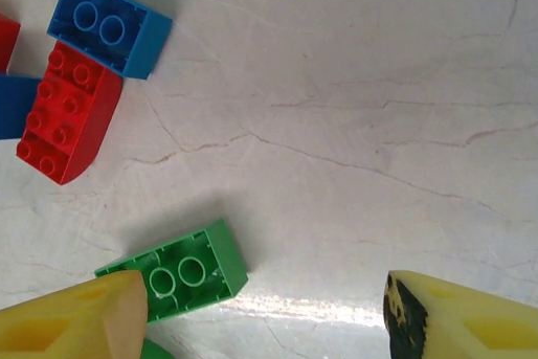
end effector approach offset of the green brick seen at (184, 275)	2.6in
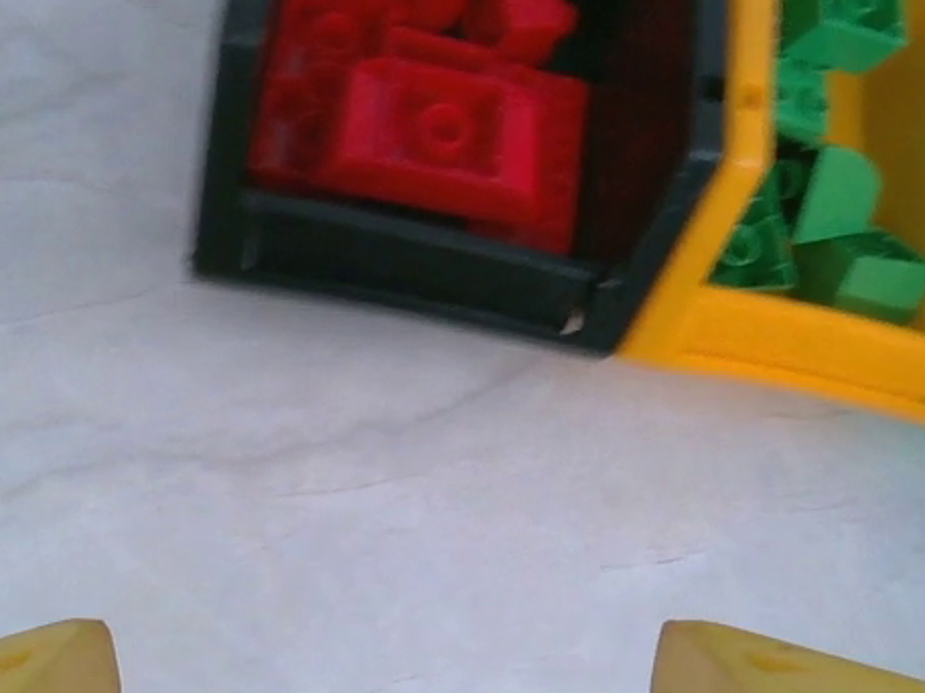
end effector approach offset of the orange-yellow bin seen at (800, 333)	5.4in
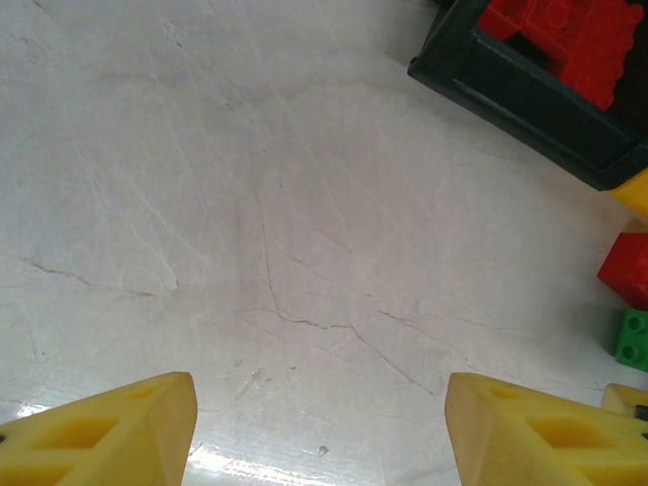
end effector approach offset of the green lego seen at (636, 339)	4.2in
